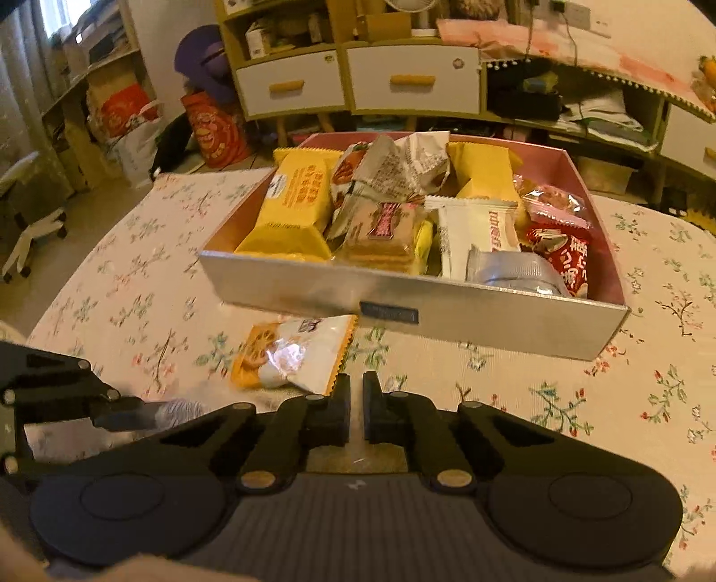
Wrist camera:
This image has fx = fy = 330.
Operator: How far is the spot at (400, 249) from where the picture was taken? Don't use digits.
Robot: one hundred seventy-three millimetres
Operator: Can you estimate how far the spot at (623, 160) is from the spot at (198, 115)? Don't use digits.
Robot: one thousand five hundred twenty-two millimetres
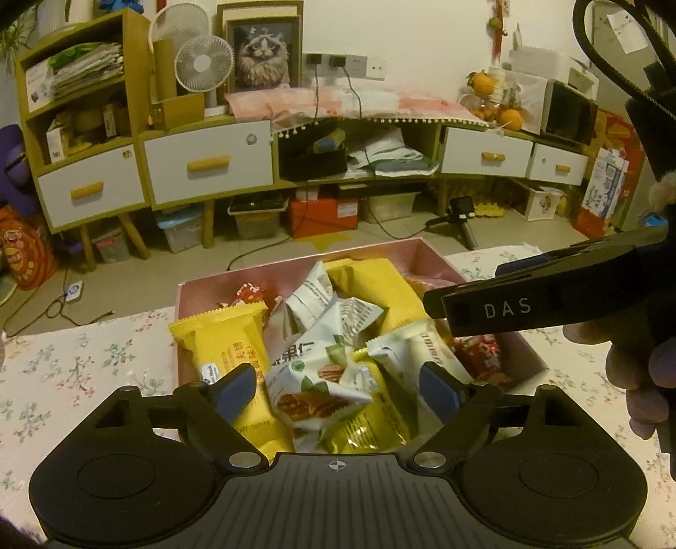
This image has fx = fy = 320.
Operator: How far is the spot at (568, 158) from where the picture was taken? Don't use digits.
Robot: one thousand eighty-nine millimetres
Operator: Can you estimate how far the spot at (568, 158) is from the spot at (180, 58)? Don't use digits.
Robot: one thousand six hundred seven millimetres
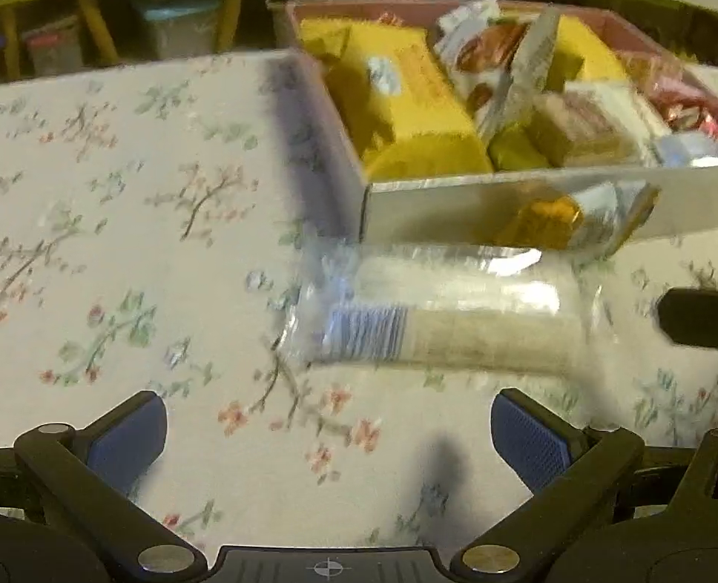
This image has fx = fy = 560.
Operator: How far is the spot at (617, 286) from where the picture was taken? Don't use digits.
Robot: two hundred thirty-one millimetres
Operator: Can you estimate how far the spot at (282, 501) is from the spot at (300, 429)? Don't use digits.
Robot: twenty-six millimetres
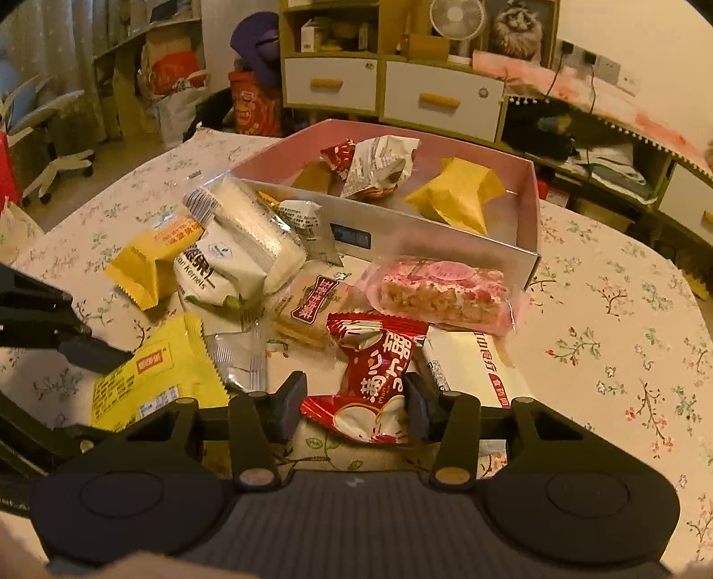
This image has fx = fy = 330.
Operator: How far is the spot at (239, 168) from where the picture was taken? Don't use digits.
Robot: two hundred sixty-seven millimetres
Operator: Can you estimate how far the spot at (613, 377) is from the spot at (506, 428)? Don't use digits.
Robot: one hundred fifty-nine millimetres
